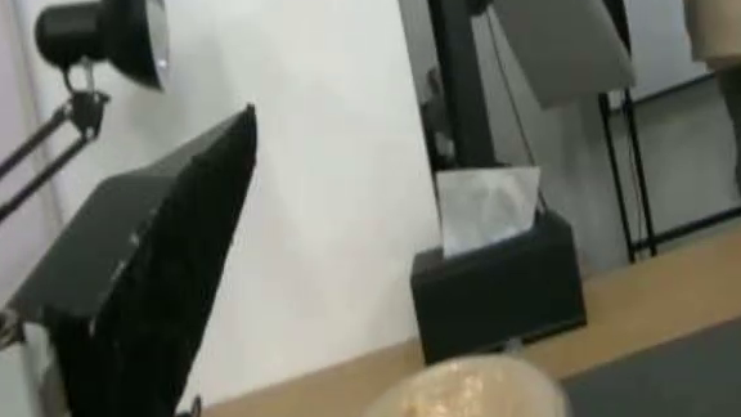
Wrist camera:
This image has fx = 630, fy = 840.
[INFO] the black tissue box len (mm): 192
[INFO] the black tissue box observed depth (mm): 732
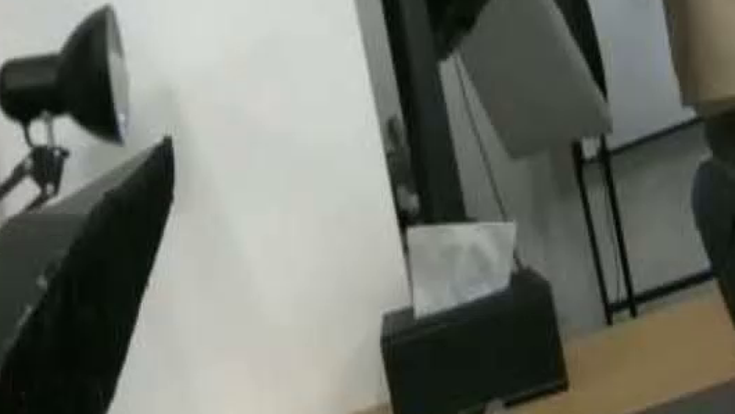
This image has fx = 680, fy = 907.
[INFO] the black tissue box observed depth (mm): 746
